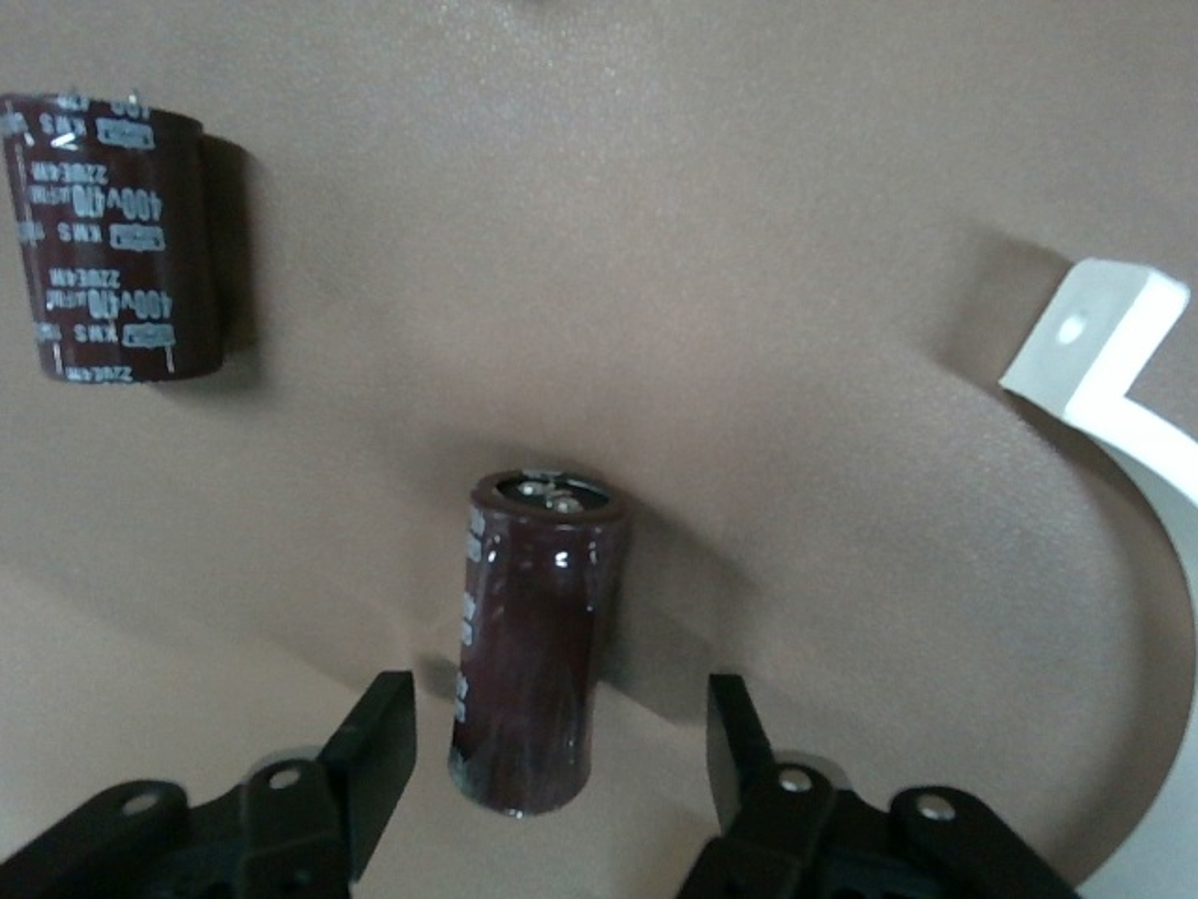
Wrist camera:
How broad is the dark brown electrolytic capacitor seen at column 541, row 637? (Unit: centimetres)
Roughly 2.7 centimetres
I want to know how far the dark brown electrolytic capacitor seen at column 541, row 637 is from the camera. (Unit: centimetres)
Roughly 12.7 centimetres
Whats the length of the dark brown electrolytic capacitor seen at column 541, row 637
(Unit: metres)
Roughly 0.066 metres
